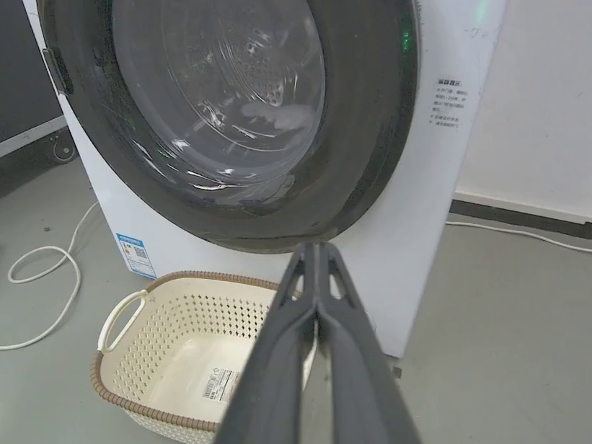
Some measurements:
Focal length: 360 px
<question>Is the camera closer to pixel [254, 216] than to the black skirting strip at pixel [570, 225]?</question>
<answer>yes</answer>
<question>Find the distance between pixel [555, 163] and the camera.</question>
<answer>about 82.3 centimetres</answer>
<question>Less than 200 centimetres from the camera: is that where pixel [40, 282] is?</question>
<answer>yes</answer>
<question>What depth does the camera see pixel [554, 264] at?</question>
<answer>about 81.9 centimetres</answer>
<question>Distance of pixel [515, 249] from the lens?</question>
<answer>about 87.0 centimetres</answer>
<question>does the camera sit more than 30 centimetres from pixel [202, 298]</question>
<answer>yes</answer>
